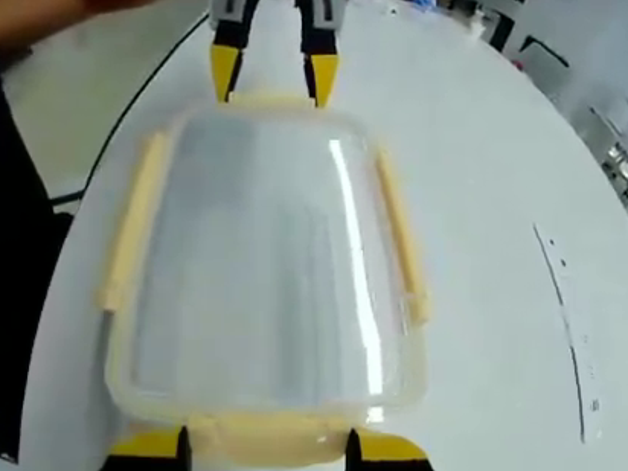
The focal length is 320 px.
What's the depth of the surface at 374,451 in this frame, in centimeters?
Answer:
8.1 cm
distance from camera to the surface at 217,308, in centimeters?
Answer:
21.0 cm
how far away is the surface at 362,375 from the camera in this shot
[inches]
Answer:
8.1 in
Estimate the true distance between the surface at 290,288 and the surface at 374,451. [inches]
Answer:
6.1 in
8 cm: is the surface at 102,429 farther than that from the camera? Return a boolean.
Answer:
True
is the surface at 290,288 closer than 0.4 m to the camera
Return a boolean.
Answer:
True
